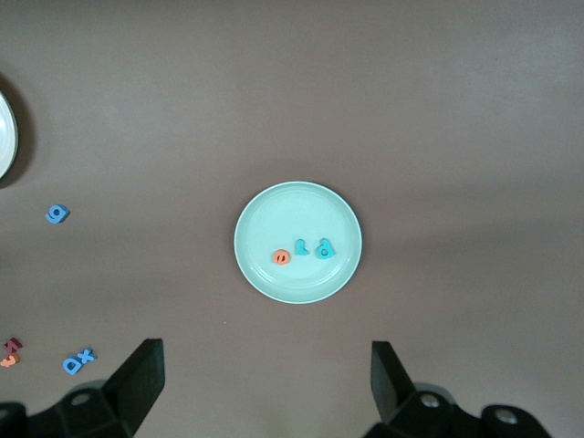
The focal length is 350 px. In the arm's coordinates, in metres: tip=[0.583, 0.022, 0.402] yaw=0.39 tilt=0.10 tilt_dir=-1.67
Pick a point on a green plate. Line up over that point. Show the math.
Green plate: pixel (297, 202)
Spot straight below the gripper: (297, 206)
Offset right in the image ~ 0.001 m
Offset up in the image ~ 0.006 m
Image right, in the arm's axes = (cos(yaw), sin(yaw)) = (cos(0.39), sin(0.39)) = (0.925, 0.380)
Image up, in the arm's axes = (-sin(yaw), cos(yaw)) = (-0.380, 0.925)
Move = offset right * image right + offset up * image up = 0.001 * (0.925, 0.380) + 0.006 * (-0.380, 0.925) = (-0.001, 0.006) m
Target = tip + move = (0.583, 0.022) + (-0.001, 0.006) = (0.582, 0.028) m
Length of the move = sqrt((-0.001)**2 + 0.006**2) = 0.006 m
Lined up to begin with (within 0.02 m)? 0.006 < 0.02, so yes
